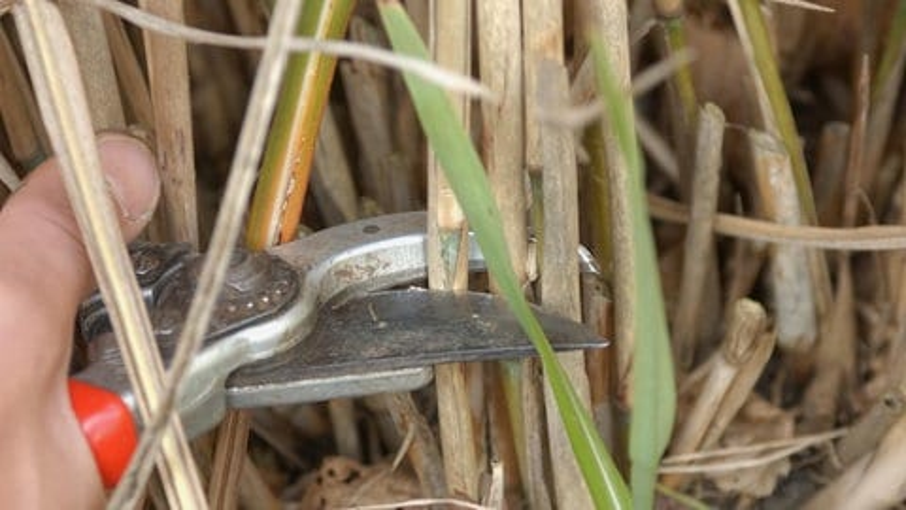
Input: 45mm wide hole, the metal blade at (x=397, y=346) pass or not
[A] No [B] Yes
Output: [B]
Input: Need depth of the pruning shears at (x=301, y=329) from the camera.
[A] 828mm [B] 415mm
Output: [B]
